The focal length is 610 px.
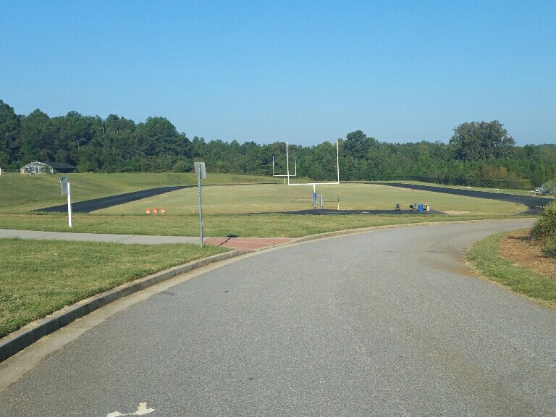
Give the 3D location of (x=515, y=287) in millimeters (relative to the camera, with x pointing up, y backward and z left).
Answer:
(-1492, -11595, -4473)

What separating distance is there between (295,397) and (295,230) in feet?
60.2

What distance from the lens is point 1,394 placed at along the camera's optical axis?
5744mm

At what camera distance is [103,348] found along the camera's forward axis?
7.31 meters

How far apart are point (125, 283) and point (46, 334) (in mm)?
3386

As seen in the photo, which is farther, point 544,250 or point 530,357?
point 544,250

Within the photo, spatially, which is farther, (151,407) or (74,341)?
(74,341)

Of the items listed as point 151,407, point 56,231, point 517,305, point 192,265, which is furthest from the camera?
point 56,231

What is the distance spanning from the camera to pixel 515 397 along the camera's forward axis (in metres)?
5.59

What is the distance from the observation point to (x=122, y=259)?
562 inches

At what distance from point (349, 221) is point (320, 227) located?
13.5 feet

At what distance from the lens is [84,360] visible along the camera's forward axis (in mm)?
6819

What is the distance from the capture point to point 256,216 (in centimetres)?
3308

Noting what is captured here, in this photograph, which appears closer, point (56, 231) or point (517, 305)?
point (517, 305)

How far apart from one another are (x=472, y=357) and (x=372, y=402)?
194 cm

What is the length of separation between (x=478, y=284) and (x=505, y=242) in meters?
9.12

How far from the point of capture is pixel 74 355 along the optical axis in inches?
277

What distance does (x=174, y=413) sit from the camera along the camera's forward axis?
5.21m

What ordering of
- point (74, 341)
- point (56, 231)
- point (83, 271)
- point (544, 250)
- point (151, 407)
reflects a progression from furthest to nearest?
point (56, 231), point (544, 250), point (83, 271), point (74, 341), point (151, 407)

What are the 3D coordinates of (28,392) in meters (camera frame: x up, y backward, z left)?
(-1.76, -5.81, 2.39)

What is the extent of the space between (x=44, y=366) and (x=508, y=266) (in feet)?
36.8

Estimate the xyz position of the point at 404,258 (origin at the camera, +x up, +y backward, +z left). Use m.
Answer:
(-1.35, -16.44, -3.38)

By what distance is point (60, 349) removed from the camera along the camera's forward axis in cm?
730
